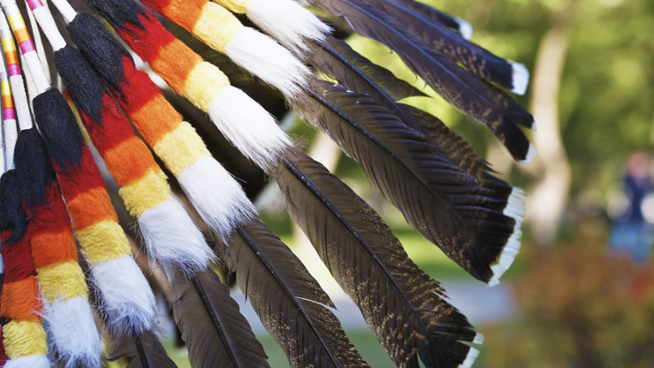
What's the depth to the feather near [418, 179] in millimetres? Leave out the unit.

457

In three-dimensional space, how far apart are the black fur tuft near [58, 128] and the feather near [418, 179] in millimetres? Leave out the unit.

232

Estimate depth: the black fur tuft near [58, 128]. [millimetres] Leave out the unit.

409

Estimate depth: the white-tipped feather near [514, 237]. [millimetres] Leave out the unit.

453

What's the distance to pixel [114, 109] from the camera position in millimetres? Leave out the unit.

416

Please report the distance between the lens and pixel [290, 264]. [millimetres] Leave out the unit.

434

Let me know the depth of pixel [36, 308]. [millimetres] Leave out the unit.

401

